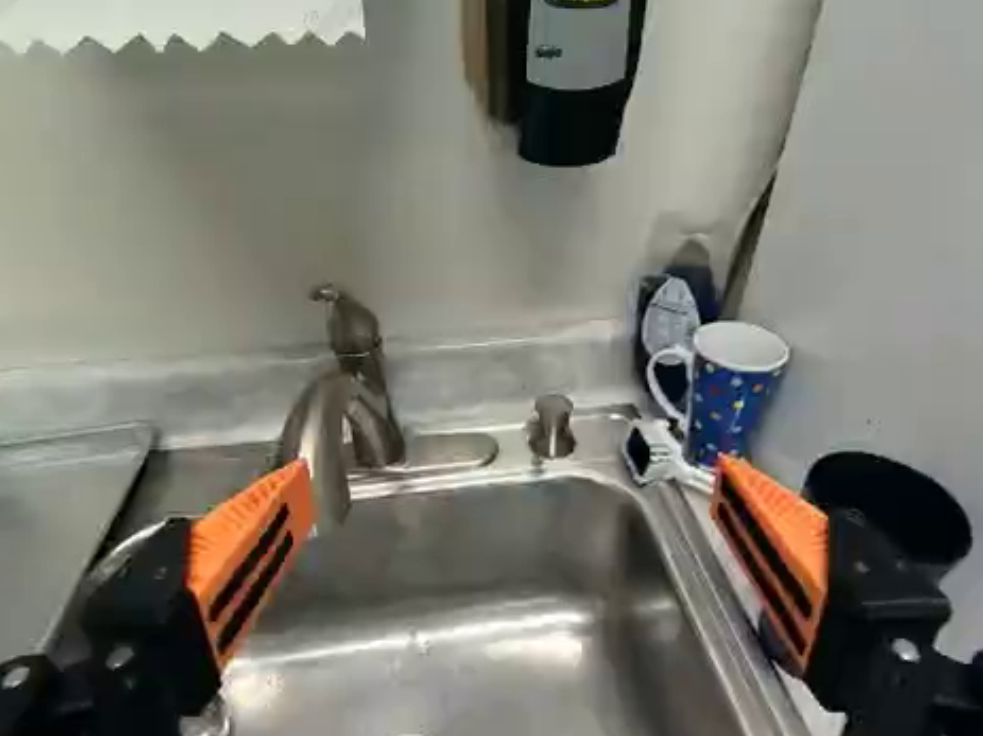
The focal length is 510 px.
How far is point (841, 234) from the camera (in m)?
0.42
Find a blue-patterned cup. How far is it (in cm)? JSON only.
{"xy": [739, 359], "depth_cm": 49.9}
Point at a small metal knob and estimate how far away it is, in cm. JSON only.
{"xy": [553, 440], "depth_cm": 57.2}
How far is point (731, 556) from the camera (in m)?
0.47
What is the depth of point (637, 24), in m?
0.38
